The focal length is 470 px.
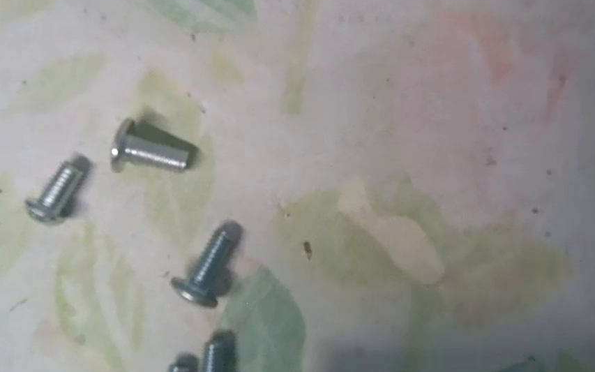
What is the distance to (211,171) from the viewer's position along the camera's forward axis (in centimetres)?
11.3

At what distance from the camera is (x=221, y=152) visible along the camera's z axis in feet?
0.368

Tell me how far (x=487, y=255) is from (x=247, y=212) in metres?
0.057

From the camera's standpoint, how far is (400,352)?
0.370 ft

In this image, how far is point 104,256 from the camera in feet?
0.383

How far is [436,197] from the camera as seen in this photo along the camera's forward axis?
10.9cm

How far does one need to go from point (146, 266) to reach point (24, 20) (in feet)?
0.205

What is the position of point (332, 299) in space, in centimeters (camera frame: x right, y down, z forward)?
(0.9, 2.5, 11.3)

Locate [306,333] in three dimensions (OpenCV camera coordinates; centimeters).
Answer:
(0.2, 3.2, 11.4)

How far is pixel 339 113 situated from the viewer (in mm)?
109

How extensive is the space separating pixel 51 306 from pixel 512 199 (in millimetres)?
112

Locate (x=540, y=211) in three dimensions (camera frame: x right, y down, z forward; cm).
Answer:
(5.6, 0.5, 10.7)

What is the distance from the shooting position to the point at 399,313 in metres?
0.112

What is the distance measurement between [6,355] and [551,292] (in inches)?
5.16

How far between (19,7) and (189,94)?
4.6 cm

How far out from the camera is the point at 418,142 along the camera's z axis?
108 mm

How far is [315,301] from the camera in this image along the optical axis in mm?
113

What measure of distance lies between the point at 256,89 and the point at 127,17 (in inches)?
1.37
